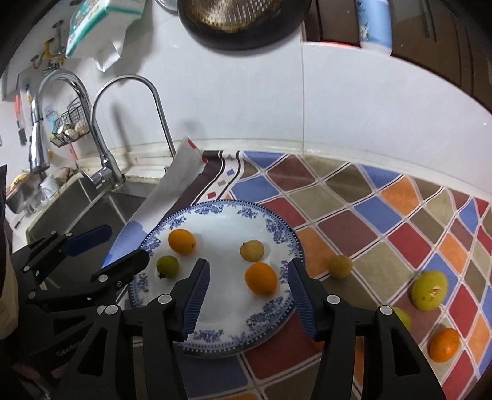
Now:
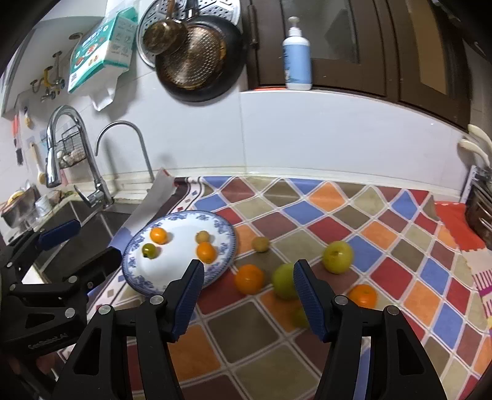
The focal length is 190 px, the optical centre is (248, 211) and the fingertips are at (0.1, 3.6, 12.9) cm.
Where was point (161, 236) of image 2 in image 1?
[186, 243]
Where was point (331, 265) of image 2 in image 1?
[426, 303]
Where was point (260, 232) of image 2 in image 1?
[332, 242]
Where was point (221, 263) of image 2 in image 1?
[286, 300]
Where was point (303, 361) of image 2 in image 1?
out of view
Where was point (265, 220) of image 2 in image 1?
[336, 223]
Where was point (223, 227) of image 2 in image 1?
[281, 233]
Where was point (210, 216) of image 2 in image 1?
[259, 212]
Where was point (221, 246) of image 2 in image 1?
[282, 266]
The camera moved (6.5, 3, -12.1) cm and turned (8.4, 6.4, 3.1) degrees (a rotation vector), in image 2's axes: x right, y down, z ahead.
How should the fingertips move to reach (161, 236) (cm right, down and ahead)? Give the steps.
Same point in image 1: (186, 243)
Lens distortion: small
Without the rotation = (186, 243) rotated by (-8.4, -6.4, -3.1) degrees = (161, 279)
Shift in y = 279 - 236 = 43 px
Pixels from centre = 279 - 211 = 68 px
Depth = (focal length × move down - pixels from centre × move ahead) / shift = (190 × 3 - 68 × (-12.1)) / 43 = (570 - (-822.8)) / 43 = 1392.8 / 43 = 32.4 cm
Right of the camera ≈ -16.1 cm
Down from the camera ≈ 4.6 cm
From the fingertips = (right, down, depth) - fingertips = (-16.1, 4.6, 32.4) - (0.1, 3.6, 12.9) = (-16.2, 1.0, 19.5) cm
Would closing now pinch that exact spot? no
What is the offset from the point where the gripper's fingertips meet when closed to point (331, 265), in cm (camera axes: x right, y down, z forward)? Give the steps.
Same point in image 1: (426, 303)
Lens distortion: too large to triangulate
Depth ≈ 24.1 cm
Right of the camera ≈ 11.5 cm
Down from the camera ≈ 7.5 cm
From the fingertips = (right, down, depth) - fingertips = (11.5, 7.5, 24.1) - (0.1, 3.6, 12.9) = (11.4, 3.9, 11.2) cm
Would closing now pinch that exact spot? no
